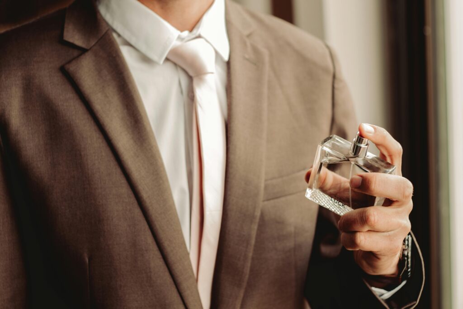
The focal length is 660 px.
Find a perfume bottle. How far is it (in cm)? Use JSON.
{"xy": [341, 173], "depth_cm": 69.5}
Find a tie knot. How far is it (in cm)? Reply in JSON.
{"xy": [194, 57], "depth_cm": 77.9}
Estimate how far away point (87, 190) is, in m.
0.735
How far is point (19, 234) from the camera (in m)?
0.739
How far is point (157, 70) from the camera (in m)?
0.792
